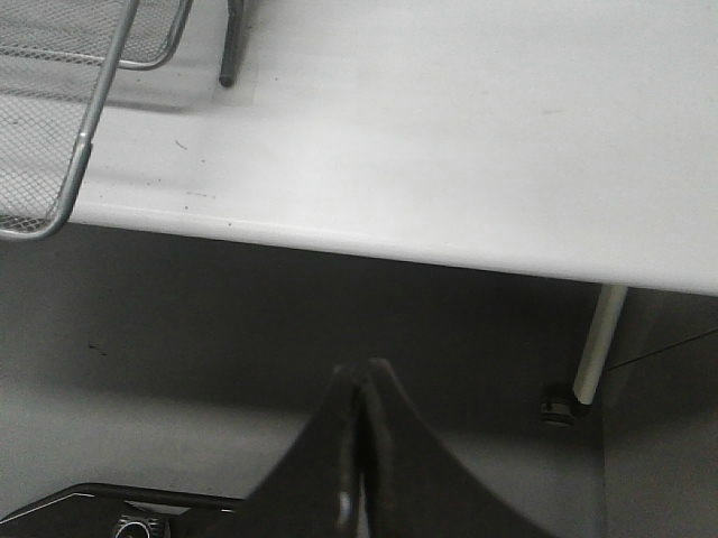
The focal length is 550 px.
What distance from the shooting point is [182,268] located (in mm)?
1138

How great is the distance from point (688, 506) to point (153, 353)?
0.908m

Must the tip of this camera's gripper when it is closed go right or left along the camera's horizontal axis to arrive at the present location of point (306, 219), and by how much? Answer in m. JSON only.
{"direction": "left", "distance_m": 0.036}

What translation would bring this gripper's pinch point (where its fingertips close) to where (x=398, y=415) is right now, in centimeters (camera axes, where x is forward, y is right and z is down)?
(-2.9, 0.4, -0.7)

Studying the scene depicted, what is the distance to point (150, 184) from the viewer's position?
384 mm

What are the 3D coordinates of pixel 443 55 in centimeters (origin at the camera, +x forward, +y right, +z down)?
(43.3, 6.9, -15.6)

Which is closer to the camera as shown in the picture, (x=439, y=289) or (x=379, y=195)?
(x=379, y=195)

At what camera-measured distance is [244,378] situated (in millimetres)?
1078

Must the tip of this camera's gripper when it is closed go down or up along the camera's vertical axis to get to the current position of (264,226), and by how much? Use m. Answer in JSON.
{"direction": "up", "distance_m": 0.052}

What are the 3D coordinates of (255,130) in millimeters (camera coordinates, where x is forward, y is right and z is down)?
(402, -73, -91)

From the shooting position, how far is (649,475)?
0.794m

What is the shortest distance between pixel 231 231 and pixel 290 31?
0.568 ft

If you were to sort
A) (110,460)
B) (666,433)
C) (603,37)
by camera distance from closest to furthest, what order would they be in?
(603,37)
(666,433)
(110,460)

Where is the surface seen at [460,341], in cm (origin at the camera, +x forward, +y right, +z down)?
(110.7, 21.0, 17.1)

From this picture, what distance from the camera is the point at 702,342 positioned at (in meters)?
0.667

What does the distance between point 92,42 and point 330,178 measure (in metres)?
0.189

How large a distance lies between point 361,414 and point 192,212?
1.030ft

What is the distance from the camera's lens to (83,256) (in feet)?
3.763

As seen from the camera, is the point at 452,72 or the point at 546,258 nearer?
the point at 546,258

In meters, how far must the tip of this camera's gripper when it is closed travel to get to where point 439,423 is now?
0.996

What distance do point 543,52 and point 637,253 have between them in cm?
17.5

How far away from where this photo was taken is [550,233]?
38.1 cm

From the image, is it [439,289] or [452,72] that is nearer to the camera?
[452,72]

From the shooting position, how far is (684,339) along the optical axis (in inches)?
27.95

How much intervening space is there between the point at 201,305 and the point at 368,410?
1077 mm

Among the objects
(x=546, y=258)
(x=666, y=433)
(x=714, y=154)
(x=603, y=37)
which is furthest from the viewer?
(x=666, y=433)

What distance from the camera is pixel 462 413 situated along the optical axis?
1.063 metres
